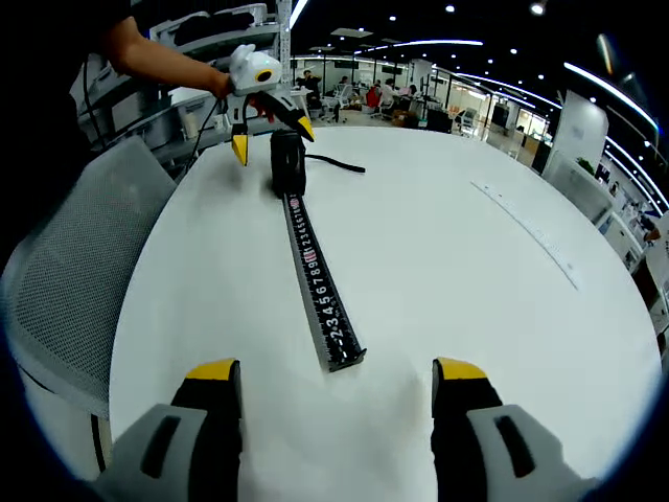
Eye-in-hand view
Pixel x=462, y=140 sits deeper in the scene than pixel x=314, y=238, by 47 cm.
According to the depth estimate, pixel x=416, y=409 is 12 cm from the camera.
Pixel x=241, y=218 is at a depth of 26 cm.
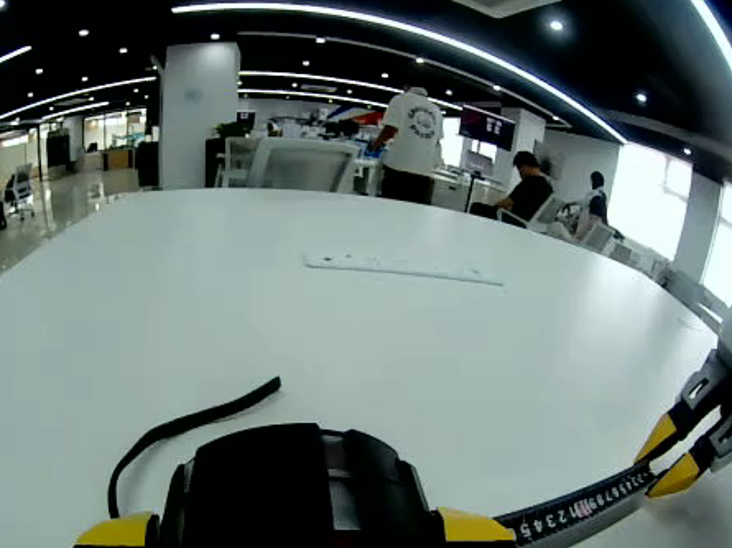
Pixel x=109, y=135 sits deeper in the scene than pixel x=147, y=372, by 459 cm.
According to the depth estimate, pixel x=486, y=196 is 396 cm from the camera.
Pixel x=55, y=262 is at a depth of 34 cm.
